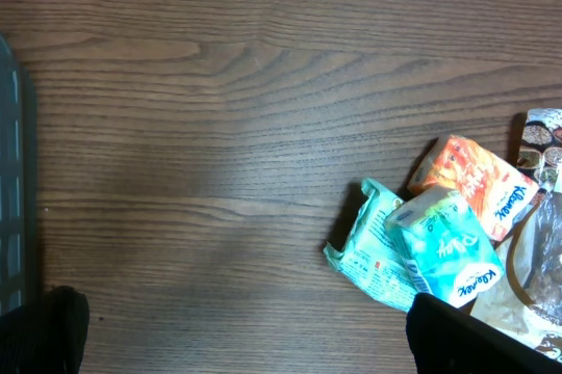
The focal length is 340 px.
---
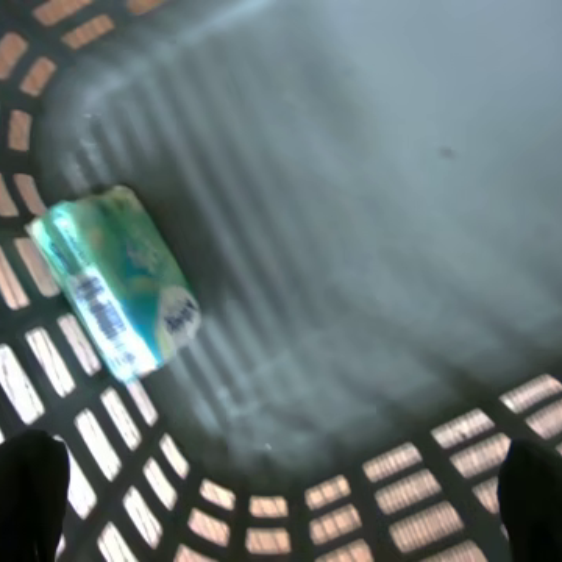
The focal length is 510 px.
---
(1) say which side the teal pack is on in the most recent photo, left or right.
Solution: left
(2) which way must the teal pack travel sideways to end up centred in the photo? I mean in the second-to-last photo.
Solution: left
